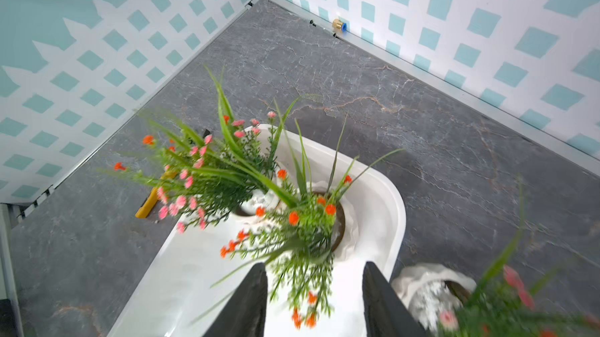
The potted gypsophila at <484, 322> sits 13 cm from the gripper's fingertips.
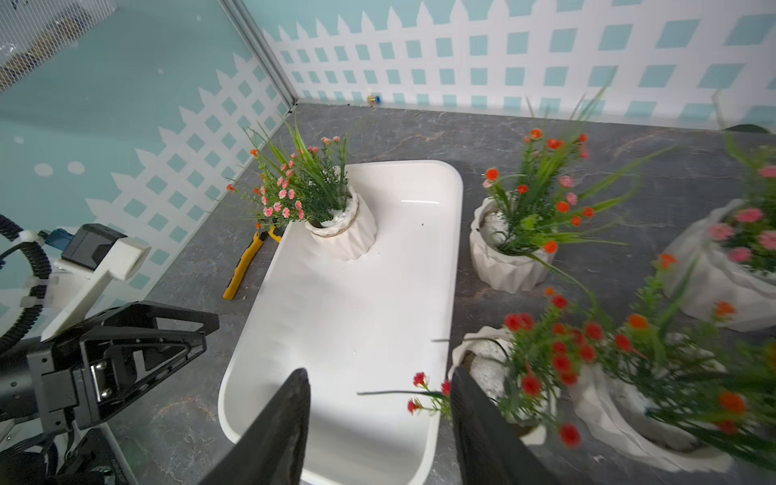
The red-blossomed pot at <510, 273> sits 24 cm from the gripper's fingertips.
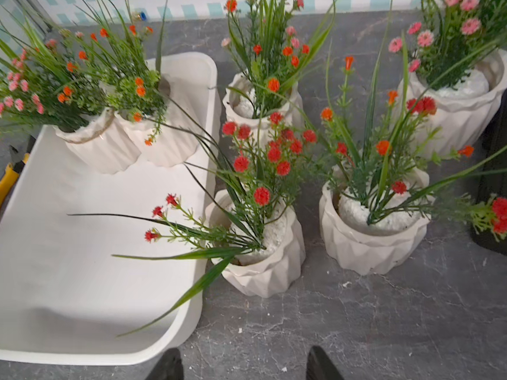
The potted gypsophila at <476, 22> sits 26 cm from the gripper's fingertips.
